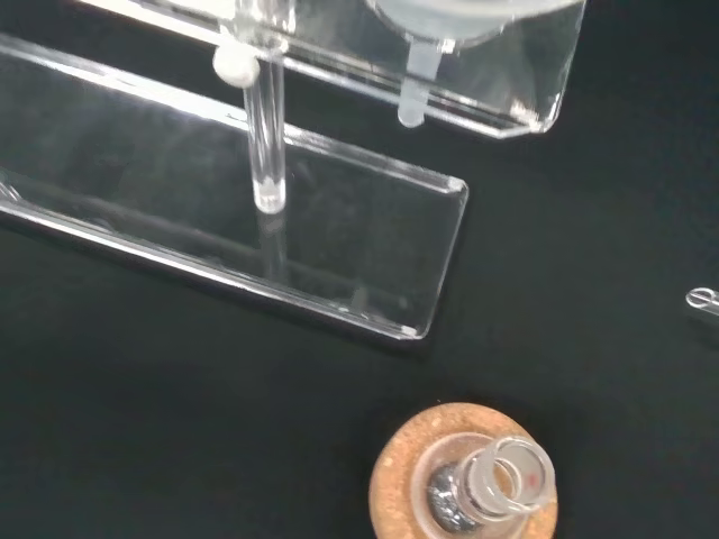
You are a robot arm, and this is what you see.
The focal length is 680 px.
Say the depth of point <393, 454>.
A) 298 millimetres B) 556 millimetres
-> A)
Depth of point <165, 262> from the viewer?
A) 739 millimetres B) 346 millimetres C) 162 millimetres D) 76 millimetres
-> B)
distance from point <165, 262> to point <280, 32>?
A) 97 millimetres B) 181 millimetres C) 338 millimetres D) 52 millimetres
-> B)
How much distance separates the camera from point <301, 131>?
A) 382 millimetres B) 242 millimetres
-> A)
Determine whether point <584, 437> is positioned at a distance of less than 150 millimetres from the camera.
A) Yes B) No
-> B)
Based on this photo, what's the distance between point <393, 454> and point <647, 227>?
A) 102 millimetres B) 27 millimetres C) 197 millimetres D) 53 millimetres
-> C)
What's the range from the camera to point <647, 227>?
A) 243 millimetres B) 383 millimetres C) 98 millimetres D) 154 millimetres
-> B)
